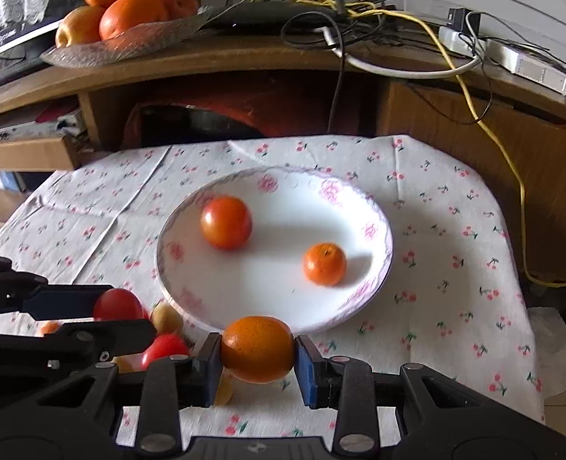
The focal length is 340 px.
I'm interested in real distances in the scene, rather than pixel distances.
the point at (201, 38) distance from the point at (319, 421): 45.3 centimeters
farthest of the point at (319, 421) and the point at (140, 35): the point at (140, 35)
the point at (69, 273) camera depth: 27.5 centimeters
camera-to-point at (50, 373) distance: 8.5 centimeters
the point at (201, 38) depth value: 39.9 centimeters
